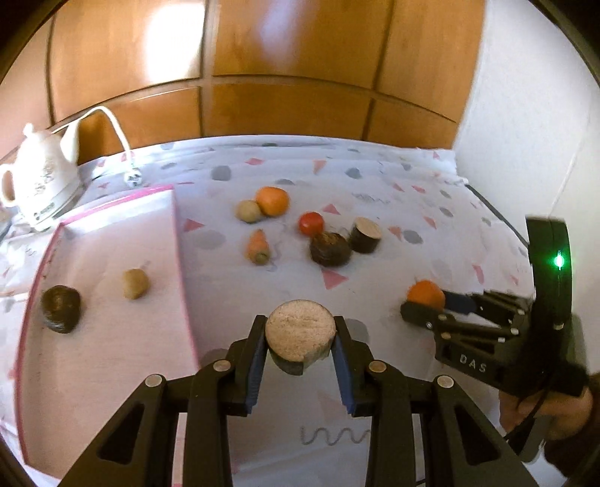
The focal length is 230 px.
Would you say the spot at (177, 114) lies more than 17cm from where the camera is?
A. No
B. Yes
B.
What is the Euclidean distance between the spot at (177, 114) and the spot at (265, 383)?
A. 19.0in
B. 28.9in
A.
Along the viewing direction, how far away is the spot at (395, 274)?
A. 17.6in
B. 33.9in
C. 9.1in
C.
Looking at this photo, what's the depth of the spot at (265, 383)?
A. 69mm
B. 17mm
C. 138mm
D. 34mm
C.
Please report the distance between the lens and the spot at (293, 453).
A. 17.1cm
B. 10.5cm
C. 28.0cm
B.
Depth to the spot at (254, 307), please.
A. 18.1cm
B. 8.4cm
A.
